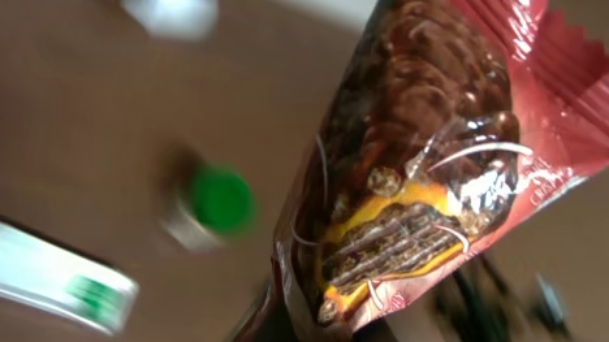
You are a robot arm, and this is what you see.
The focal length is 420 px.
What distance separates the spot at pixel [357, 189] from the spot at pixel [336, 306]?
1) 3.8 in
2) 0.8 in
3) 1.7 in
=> 2)
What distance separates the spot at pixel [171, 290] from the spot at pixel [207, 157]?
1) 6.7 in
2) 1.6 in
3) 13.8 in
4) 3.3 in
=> 1)
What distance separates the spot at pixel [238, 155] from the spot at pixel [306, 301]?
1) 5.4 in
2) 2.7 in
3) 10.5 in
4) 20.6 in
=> 4)
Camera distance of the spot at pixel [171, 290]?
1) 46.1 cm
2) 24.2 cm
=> 1)
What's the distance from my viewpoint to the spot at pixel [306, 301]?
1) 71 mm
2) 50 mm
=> 1)
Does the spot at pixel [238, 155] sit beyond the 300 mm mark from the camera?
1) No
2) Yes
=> 2)
